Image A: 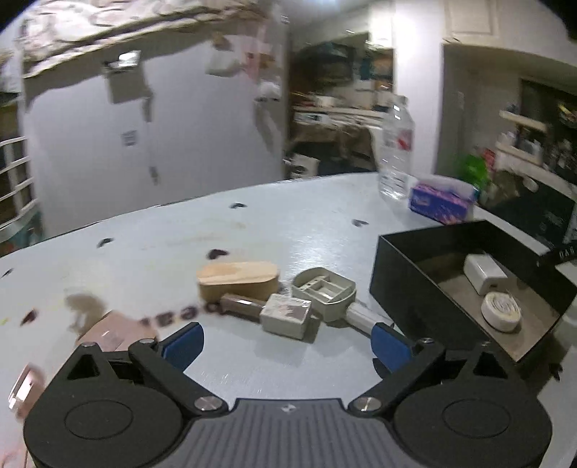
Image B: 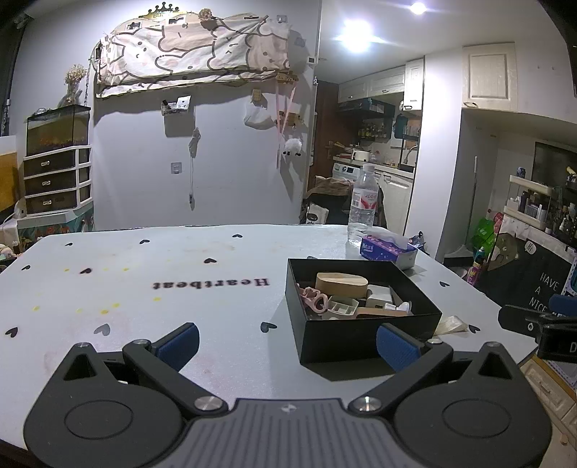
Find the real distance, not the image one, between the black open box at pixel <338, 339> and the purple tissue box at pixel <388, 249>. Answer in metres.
approx. 0.344 meters
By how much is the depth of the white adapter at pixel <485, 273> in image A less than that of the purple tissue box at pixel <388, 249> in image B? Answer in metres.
0.330 meters
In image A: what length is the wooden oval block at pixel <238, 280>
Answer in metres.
approx. 0.082 meters
